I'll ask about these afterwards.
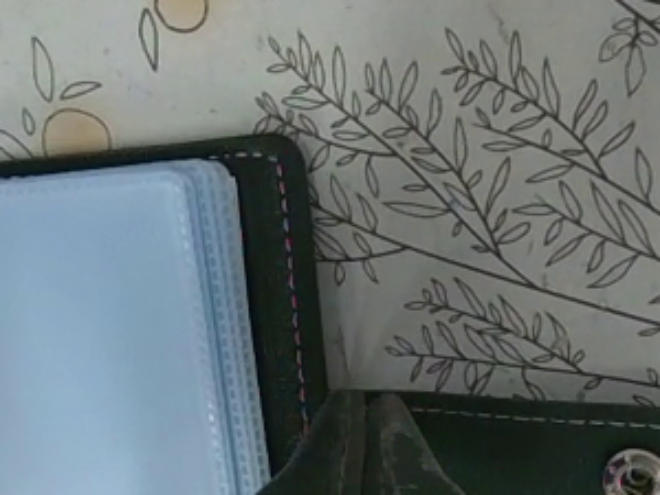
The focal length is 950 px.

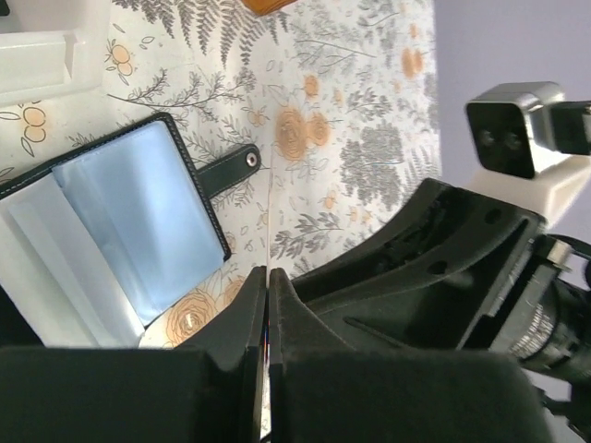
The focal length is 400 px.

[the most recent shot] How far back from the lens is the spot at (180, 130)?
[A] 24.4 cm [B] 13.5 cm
[A] 24.4 cm

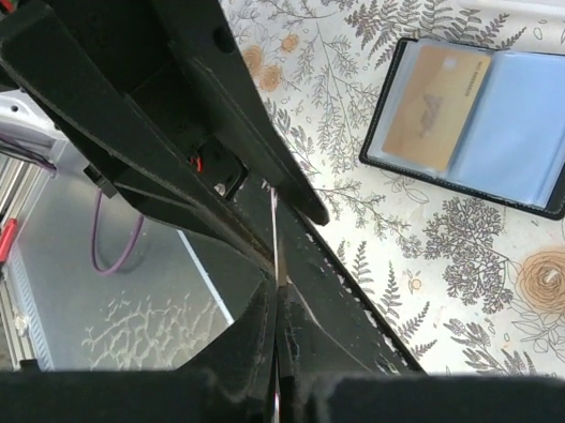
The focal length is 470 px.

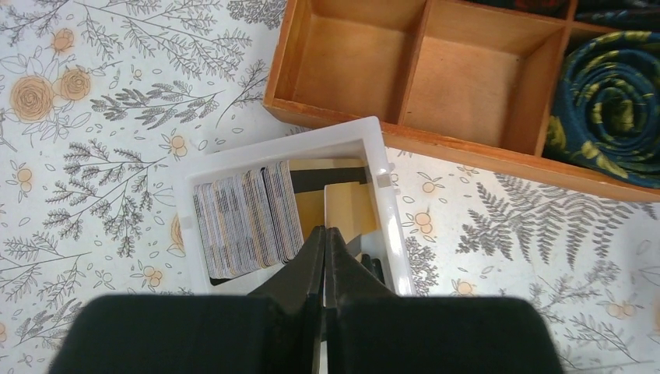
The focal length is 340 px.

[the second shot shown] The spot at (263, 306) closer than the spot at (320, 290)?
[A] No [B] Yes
[B] Yes

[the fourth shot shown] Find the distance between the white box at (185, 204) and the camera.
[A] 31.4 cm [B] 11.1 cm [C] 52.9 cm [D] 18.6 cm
[D] 18.6 cm

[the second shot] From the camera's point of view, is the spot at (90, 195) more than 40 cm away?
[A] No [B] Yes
[A] No

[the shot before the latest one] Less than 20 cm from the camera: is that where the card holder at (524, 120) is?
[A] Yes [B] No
[B] No

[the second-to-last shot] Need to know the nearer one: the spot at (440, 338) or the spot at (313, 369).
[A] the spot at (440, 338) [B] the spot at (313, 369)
[B] the spot at (313, 369)

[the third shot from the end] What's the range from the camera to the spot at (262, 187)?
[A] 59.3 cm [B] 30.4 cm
[B] 30.4 cm

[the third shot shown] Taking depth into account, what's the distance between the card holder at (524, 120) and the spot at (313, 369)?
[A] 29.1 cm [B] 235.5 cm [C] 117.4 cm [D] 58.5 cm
[A] 29.1 cm

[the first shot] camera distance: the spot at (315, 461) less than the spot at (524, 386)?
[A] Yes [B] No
[A] Yes

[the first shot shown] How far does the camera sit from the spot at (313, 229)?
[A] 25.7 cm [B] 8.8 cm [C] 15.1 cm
[C] 15.1 cm

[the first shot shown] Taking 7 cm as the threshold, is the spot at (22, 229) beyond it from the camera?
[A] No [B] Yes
[B] Yes

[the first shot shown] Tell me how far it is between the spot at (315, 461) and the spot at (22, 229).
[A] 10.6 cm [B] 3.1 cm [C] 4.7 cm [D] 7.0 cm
[D] 7.0 cm

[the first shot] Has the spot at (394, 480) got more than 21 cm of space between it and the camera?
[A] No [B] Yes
[A] No

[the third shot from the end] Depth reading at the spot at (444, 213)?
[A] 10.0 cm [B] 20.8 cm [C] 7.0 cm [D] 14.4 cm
[B] 20.8 cm

